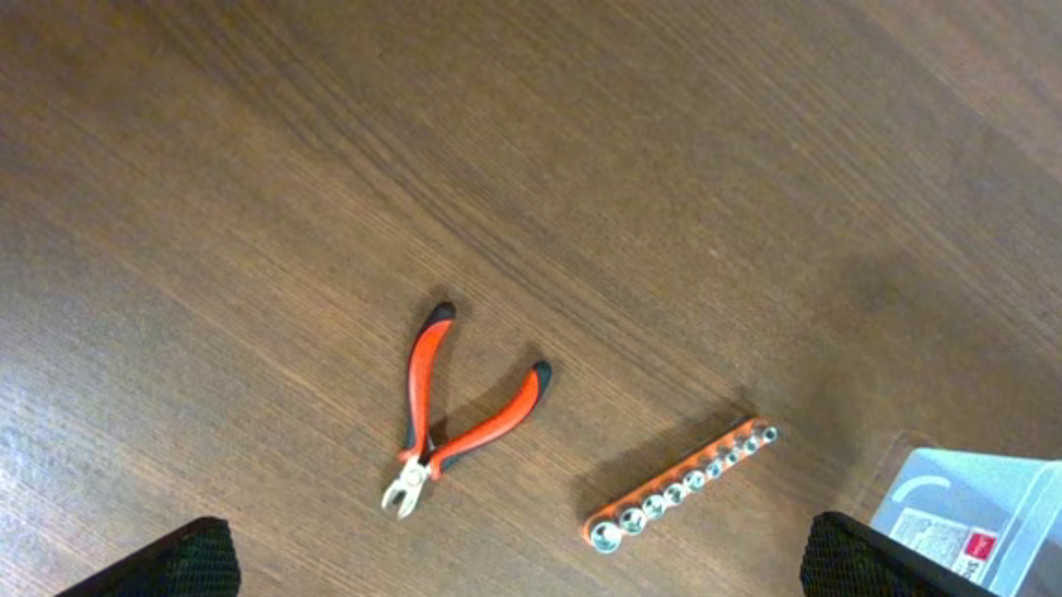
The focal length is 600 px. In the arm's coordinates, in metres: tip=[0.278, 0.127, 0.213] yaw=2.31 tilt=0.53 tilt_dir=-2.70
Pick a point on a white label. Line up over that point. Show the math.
White label: at (953, 544)
Where the gripper would land: (449, 418)
Offset right in the image ≈ 0.248 m
Offset up in the image ≈ -0.058 m
Image right, in the arm's axes = (cos(yaw), sin(yaw)) = (cos(2.31), sin(2.31)) = (-0.674, 0.739)
Image up, in the arm's axes = (-sin(yaw), cos(yaw)) = (-0.739, -0.674)
Move = offset right × image right + offset up × image up = 0.248 × (-0.674, 0.739) + (-0.058) × (-0.739, -0.674) = (-0.124, 0.222) m
Goal = tip + move = (0.278, 0.127) + (-0.124, 0.222) = (0.154, 0.349) m
Distance to move = √((-0.124)² + 0.222²) = 0.254 m
Already lined up (within 0.02 m)? 0.254 ≥ 0.02, so no
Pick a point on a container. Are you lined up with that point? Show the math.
Container: at (1007, 518)
Where the gripper would land: (449, 418)
Offset right in the image ≈ 0.260 m
Offset up in the image ≈ -0.041 m
Image right, in the arm's axes = (cos(yaw), sin(yaw)) = (cos(2.31), sin(2.31)) = (-0.674, 0.739)
Image up, in the arm's axes = (-sin(yaw), cos(yaw)) = (-0.739, -0.674)
Move = offset right × image right + offset up × image up = 0.260 × (-0.674, 0.739) + (-0.041) × (-0.739, -0.674) = (-0.145, 0.220) m
Goal = tip + move = (0.278, 0.127) + (-0.145, 0.220) = (0.133, 0.347) m
Distance to move = √((-0.145)² + 0.220²) = 0.263 m
Lined up (within 0.02 m)? 0.263 ≥ 0.02, so no
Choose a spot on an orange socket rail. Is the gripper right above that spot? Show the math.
Orange socket rail: at (727, 451)
Where the gripper would land: (449, 418)
Offset right in the image ≈ 0.153 m
Offset up in the image ≈ -0.018 m
Image right, in the arm's axes = (cos(yaw), sin(yaw)) = (cos(2.31), sin(2.31)) = (-0.674, 0.739)
Image up, in the arm's axes = (-sin(yaw), cos(yaw)) = (-0.739, -0.674)
Move = offset right × image right + offset up × image up = 0.153 × (-0.674, 0.739) + (-0.018) × (-0.739, -0.674) = (-0.090, 0.125) m
Goal = tip + move = (0.278, 0.127) + (-0.090, 0.125) = (0.188, 0.252) m
Distance to move = √((-0.090)² + 0.125²) = 0.154 m
Lined up (within 0.02 m)? 0.154 ≥ 0.02, so no
